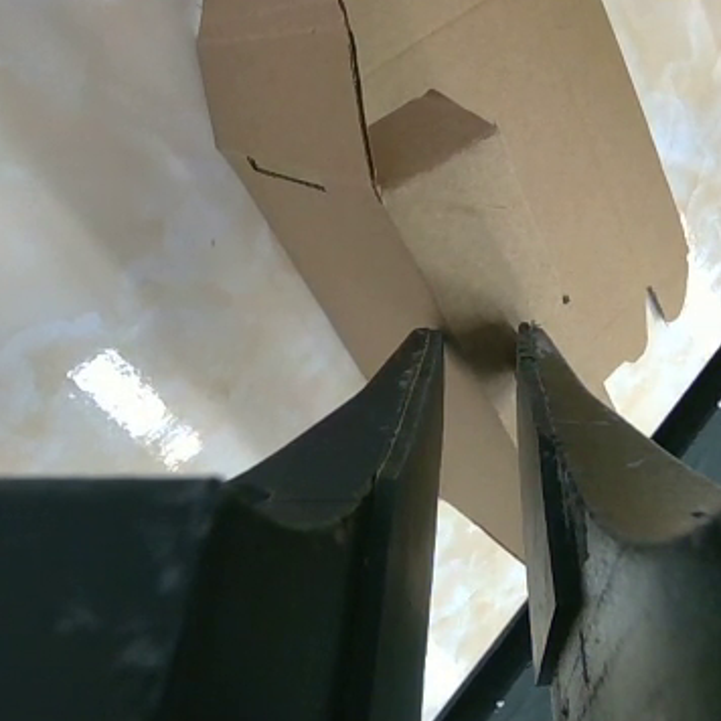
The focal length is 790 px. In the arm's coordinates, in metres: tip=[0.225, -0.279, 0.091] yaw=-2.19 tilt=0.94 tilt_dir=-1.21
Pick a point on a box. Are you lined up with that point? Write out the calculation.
Box: at (432, 132)
Where the gripper would land if lowered vertically: (477, 348)
Offset right in the picture: about -0.010 m
Offset up in the picture: about 0.040 m
Picture right, in the arm's axes = (cos(yaw), sin(yaw)) = (cos(-2.19), sin(-2.19)) = (-0.580, -0.814)
Picture up, in the arm's axes = (-sin(yaw), cos(yaw)) = (0.814, -0.580)
Move = offset right * picture right + offset up * picture up = -0.010 * (-0.580, -0.814) + 0.040 * (0.814, -0.580) = (0.038, -0.015) m
Target = tip + move = (0.225, -0.279) + (0.038, -0.015) = (0.263, -0.294) m
Length of the move = sqrt(0.038^2 + (-0.015)^2) = 0.041 m
Lined up (within 0.02 m)? 0.041 >= 0.02, so no
